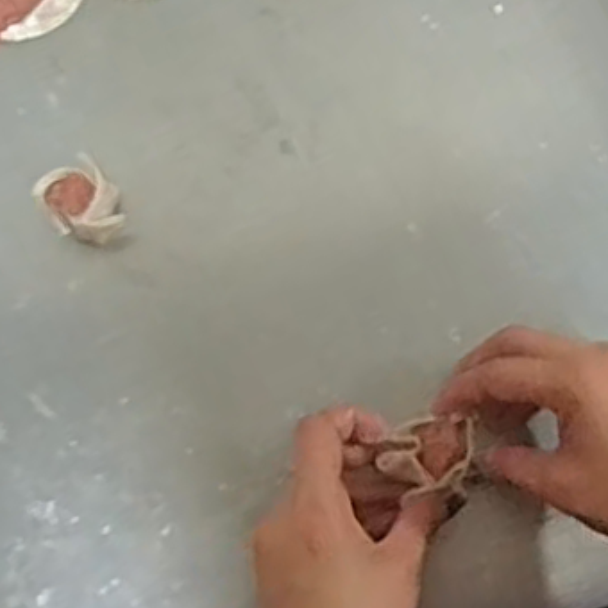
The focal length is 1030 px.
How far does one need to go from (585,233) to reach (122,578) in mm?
275

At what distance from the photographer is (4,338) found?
50.5 cm

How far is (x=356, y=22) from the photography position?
1.739ft

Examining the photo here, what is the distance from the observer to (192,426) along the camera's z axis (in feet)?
1.631

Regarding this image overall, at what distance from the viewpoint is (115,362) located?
50.2cm

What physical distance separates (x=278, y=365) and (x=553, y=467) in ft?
0.458

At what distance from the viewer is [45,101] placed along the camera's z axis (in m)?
0.529

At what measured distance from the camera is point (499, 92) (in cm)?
52.0

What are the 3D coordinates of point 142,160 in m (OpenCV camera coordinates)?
(-0.082, -0.073, 0.518)

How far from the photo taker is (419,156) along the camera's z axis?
51.5cm

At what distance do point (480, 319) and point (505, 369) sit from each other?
0.068 m

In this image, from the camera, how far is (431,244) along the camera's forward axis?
50.7cm

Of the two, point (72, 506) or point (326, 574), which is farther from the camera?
point (72, 506)

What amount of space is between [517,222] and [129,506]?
0.231 m

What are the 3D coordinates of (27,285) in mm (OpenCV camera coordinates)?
(-137, -10, 510)

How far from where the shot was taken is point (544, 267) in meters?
0.505

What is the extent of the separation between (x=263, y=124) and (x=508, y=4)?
0.476 ft

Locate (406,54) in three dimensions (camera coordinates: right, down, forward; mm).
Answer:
(53, -130, 526)

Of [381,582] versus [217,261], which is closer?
[381,582]

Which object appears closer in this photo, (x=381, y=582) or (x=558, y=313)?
(x=381, y=582)

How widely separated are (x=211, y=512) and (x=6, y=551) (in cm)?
9.7
